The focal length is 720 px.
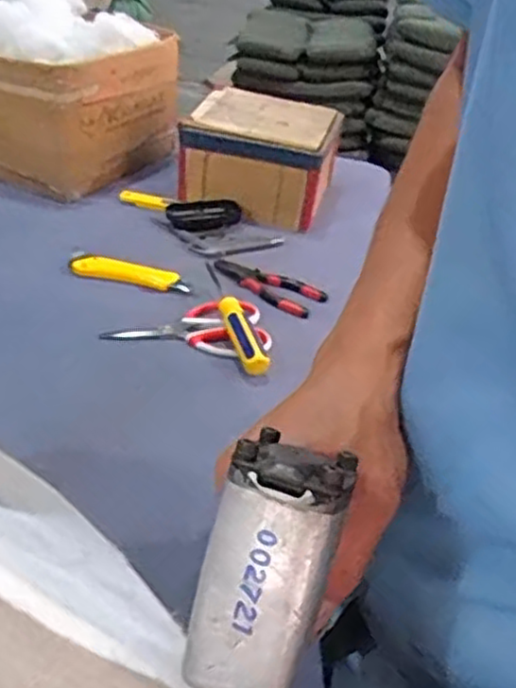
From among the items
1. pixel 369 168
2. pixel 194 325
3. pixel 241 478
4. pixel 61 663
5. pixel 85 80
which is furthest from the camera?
pixel 369 168

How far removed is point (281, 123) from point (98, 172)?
0.292m

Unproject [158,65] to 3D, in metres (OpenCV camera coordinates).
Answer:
(-0.155, -0.432, 1.136)

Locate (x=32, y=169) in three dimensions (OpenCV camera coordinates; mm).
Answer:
(-335, -259, 1076)

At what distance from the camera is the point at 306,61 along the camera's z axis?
227.5 cm

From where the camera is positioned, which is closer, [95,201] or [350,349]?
[350,349]

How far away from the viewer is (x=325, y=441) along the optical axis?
0.986 feet

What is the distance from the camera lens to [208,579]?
24.8 centimetres

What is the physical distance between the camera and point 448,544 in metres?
0.326

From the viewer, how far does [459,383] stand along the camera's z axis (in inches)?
11.79

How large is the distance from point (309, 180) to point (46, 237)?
1.284 feet

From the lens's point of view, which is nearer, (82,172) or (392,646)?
(392,646)

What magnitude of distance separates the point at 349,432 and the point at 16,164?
0.935m

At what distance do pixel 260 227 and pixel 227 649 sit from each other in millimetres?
863

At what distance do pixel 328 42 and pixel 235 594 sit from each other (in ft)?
7.682

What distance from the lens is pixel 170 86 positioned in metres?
1.182

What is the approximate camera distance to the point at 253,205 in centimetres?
107.3

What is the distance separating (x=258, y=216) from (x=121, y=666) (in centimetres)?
86.7

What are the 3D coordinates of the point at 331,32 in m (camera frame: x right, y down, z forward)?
(0.234, -0.994, 2.347)

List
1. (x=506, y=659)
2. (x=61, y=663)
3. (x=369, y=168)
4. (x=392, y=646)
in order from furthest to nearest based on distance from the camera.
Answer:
(x=369, y=168), (x=392, y=646), (x=506, y=659), (x=61, y=663)

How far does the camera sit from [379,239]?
39.9cm

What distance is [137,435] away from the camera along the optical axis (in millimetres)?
807
